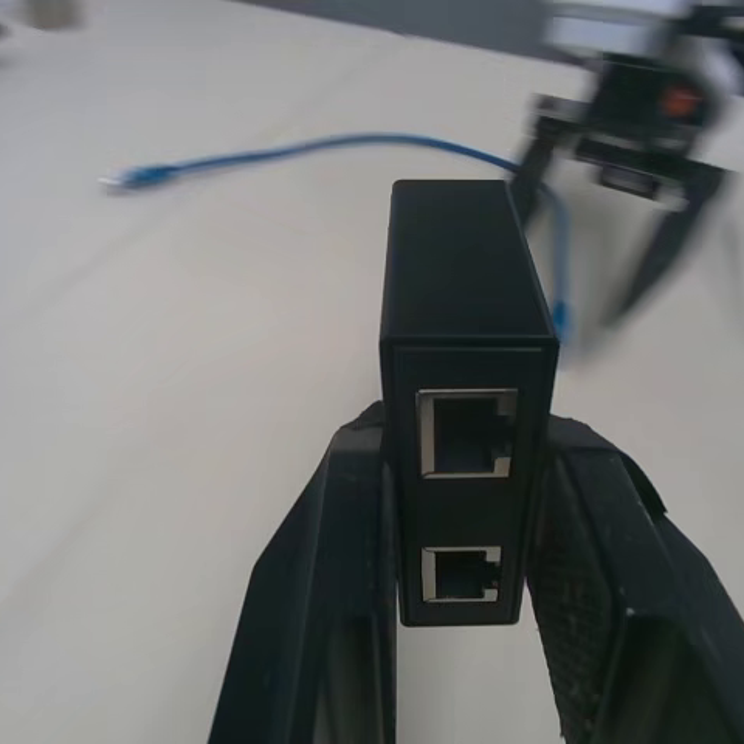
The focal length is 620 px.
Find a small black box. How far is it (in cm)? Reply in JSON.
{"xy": [468, 337], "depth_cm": 7.1}
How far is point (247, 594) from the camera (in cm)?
6.2
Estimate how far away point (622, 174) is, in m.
0.272
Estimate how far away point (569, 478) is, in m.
0.072
